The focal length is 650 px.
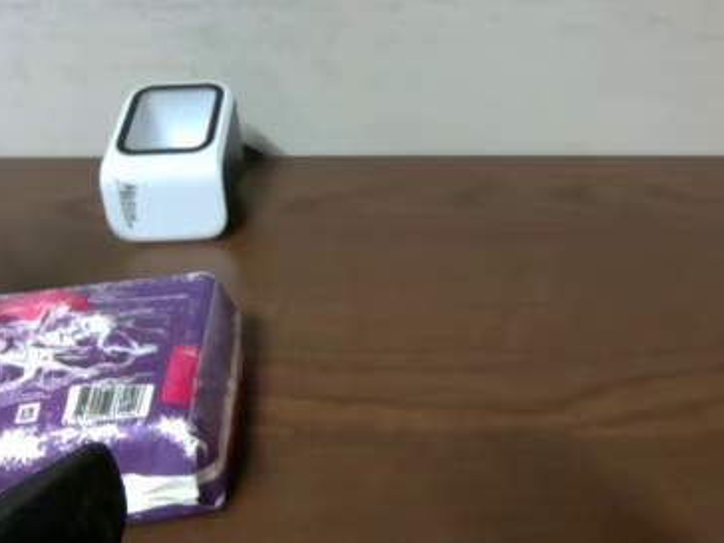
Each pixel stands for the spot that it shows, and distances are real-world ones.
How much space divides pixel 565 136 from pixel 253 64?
0.289 meters

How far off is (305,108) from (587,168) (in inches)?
10.36

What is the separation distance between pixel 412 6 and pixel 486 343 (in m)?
0.313

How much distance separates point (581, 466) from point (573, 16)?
389 millimetres

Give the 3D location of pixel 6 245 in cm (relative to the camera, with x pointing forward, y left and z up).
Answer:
(51.3, 26.4, 2.0)

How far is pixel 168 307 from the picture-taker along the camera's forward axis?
1.060 feet

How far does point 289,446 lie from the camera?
1.045 feet

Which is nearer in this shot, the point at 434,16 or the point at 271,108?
the point at 434,16

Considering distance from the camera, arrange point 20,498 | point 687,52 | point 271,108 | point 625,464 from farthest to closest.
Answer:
1. point 271,108
2. point 687,52
3. point 625,464
4. point 20,498

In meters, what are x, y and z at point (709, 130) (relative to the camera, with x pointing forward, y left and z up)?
(0.553, -0.316, 0.129)

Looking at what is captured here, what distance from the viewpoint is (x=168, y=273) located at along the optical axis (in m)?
0.462

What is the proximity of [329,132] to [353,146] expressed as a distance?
0.084ft

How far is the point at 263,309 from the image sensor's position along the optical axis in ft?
1.365

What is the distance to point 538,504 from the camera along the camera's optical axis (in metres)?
0.275

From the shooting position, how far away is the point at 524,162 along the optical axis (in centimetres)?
57.8

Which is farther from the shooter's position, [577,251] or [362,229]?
[362,229]

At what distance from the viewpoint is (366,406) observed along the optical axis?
1.100 feet

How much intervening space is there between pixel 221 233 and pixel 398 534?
29.6 cm

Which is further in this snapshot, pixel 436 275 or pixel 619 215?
pixel 619 215

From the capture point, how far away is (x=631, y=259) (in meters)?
0.430

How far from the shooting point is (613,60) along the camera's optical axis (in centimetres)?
53.4

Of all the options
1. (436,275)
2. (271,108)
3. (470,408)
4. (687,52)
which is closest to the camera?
(470,408)

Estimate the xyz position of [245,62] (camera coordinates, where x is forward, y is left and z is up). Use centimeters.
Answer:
(58.4, 10.2, 18.6)
